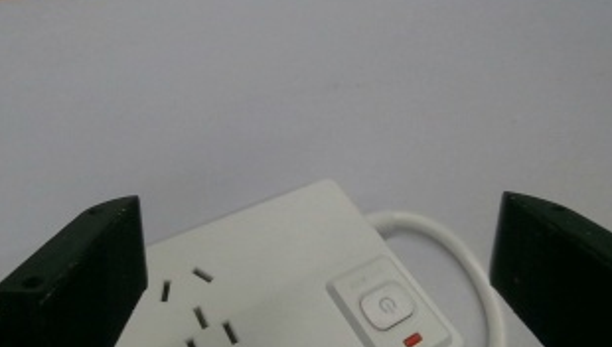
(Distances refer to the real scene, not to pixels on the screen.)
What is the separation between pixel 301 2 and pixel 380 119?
13.8 centimetres

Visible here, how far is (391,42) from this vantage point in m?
0.32

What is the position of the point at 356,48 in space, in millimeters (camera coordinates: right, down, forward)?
(34, -87, 306)

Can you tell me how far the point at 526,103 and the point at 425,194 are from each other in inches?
4.69

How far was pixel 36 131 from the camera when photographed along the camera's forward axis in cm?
21.3

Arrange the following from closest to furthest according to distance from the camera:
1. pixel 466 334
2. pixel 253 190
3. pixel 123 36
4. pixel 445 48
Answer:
pixel 466 334, pixel 253 190, pixel 123 36, pixel 445 48

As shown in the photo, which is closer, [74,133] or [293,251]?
[293,251]

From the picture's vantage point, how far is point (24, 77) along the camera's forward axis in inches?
9.41

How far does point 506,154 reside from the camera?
25.3 centimetres

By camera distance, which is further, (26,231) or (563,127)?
(563,127)

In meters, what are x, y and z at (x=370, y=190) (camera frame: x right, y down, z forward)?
(0.032, 0.009, 0.220)

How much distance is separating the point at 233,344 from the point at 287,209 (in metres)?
0.06

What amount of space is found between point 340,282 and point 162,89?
0.533 ft

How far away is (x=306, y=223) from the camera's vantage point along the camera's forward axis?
0.17m

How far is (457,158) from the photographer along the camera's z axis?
246 millimetres

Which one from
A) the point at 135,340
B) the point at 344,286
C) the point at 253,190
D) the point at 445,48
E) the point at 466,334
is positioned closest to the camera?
the point at 135,340

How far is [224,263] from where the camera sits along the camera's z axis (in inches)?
6.01

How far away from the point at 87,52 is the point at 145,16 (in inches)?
2.16

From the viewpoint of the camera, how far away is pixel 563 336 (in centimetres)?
8.1

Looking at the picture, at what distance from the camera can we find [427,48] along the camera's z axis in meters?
0.32

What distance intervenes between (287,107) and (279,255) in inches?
4.64

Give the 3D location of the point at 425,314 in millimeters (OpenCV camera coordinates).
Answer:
(41, 49, 150)

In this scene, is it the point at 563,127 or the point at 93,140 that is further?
the point at 563,127
